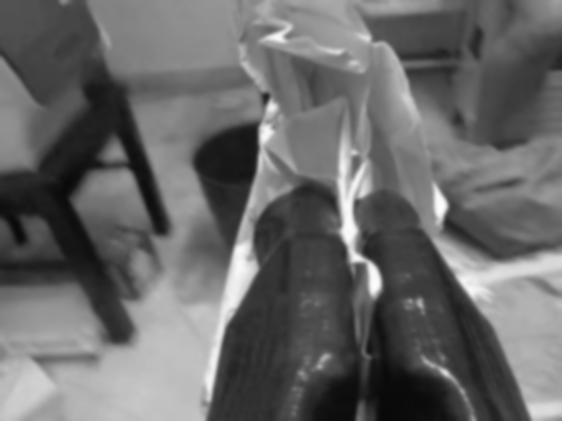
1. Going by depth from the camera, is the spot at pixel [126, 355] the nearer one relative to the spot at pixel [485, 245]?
No.
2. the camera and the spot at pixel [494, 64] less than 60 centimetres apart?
No.
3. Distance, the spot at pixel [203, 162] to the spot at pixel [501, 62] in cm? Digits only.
63.8
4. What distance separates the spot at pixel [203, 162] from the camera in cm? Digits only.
108.2
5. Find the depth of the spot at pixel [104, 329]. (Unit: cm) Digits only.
104.3
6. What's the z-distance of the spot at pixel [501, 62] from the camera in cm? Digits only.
99.2
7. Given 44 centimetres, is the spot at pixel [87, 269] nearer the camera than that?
No.
